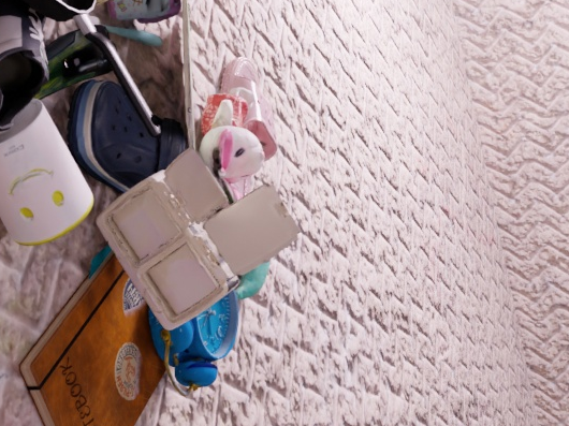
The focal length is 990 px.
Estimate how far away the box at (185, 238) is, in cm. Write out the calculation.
Edge pixels: (132, 282), (272, 186)
True size across the line of sight ≈ 16.6 cm
Apparent size = √((272 - 132)² + (282 - 186)²) = 170 px
Distance from the camera = focal length × true size / apparent size = 990 × 16.6 / 170 = 96.7 cm
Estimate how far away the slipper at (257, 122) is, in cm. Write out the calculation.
Edge pixels: (244, 56), (250, 190)
True size across the line of sight ≈ 18.4 cm
Apparent size = √((250 - 244)² + (190 - 56)²) = 134 px
Distance from the camera = focal length × true size / apparent size = 990 × 18.4 / 134 = 135.9 cm
